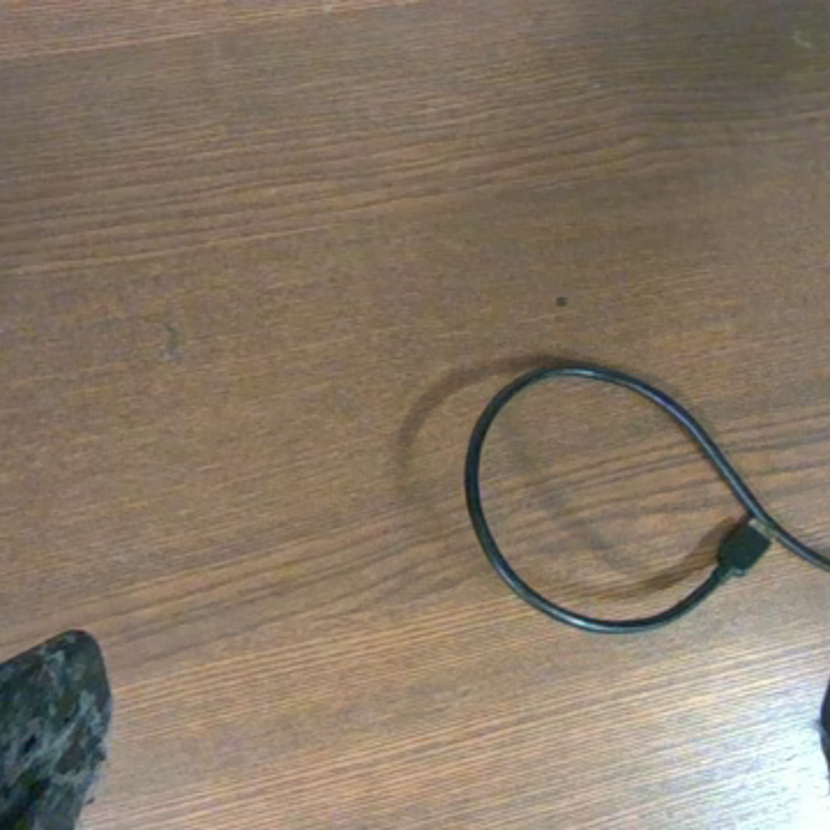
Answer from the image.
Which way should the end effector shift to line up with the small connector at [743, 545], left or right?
Right
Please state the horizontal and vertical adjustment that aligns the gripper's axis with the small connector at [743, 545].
4.6 inches to the right; 4.9 inches down
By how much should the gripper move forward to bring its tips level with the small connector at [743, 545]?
8.0 inches
